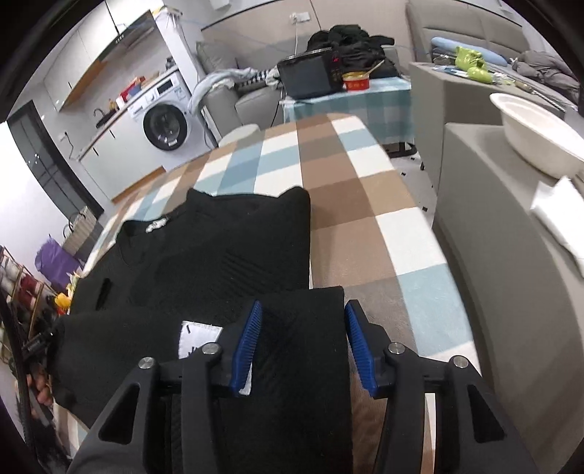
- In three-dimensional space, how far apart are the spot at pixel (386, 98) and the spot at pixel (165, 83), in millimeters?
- approx. 1834 mm
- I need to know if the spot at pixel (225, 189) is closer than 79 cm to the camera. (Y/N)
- Y
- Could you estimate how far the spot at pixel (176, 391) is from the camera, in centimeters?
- approx. 6.4 cm
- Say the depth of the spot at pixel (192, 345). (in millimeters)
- approx. 157 mm
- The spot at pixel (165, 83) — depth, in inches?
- approx. 50.2 in
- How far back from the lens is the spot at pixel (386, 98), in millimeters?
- approx. 761 mm
